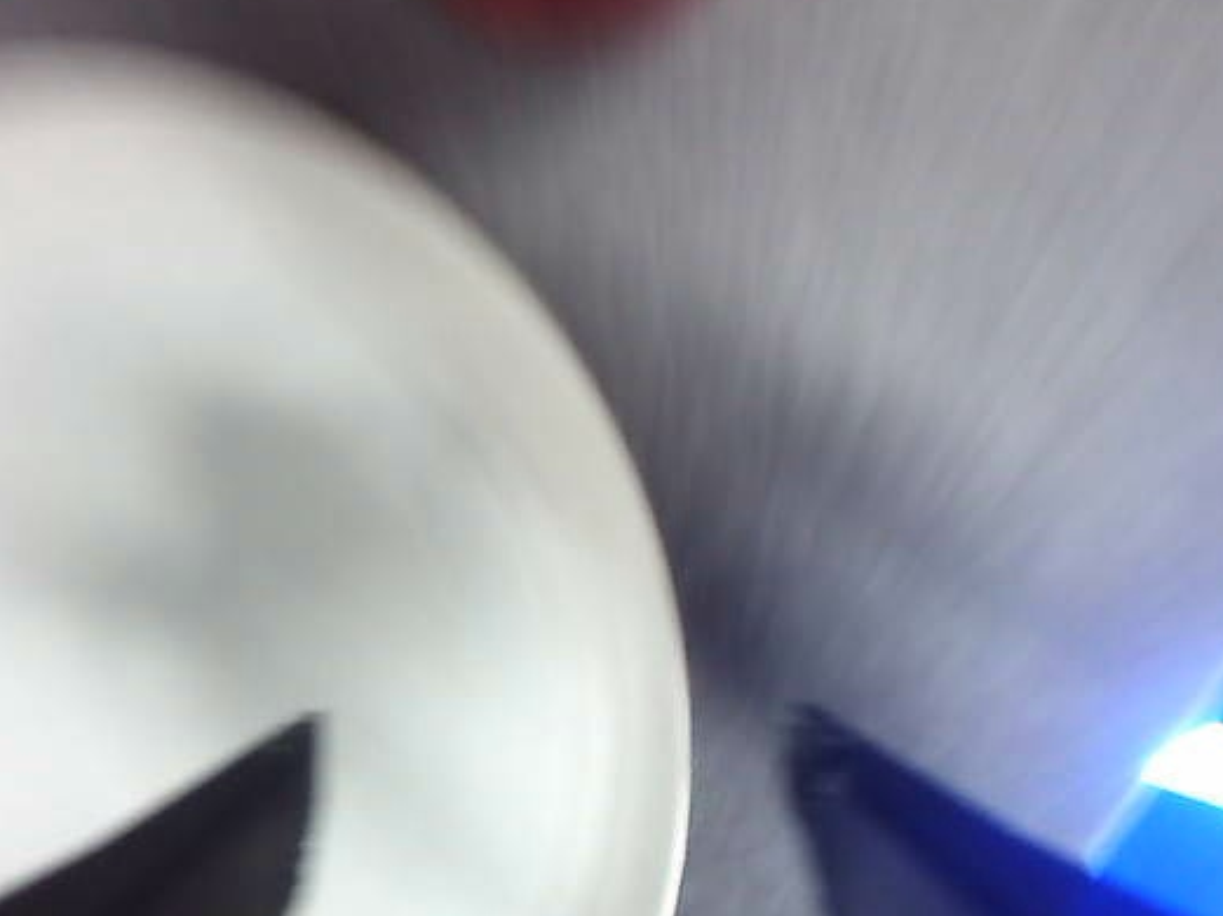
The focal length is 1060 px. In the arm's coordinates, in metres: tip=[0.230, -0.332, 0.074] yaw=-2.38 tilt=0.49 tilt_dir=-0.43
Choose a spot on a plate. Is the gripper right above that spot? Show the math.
Plate: at (193, 440)
Where the gripper would land: (615, 715)
Error right in the image ≈ -0.077 m
Error up in the image ≈ 0.050 m
Image right, in the arm's axes = (cos(yaw), sin(yaw)) = (cos(-2.38), sin(-2.38)) = (-0.724, -0.690)
Image up, in the arm's axes = (-sin(yaw), cos(yaw)) = (0.690, -0.724)
Move = error right * image right + error up * image up = -0.077 * (-0.724, -0.690) + 0.050 * (0.690, -0.724) = (0.090, 0.017) m
Goal = tip + move = (0.230, -0.332) + (0.090, 0.017) = (0.320, -0.315) m
Length of the move = sqrt(0.090^2 + 0.017^2) = 0.092 m
Lined up (within 0.02 m)? 0.092 >= 0.02, so no
